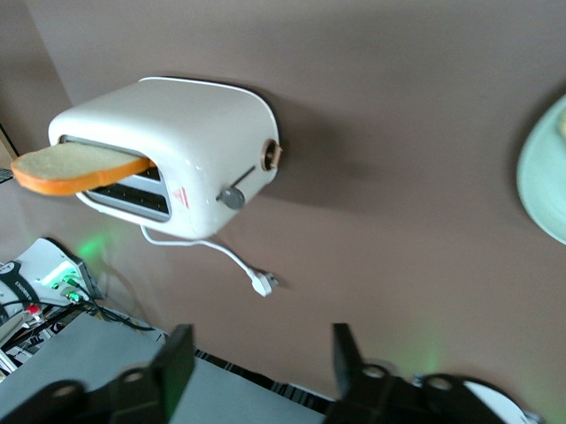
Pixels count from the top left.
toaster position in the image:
(x=203, y=132)
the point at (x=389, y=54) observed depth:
34 centimeters
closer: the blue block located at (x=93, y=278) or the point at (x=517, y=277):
not in the image
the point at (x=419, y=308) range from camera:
50 centimeters
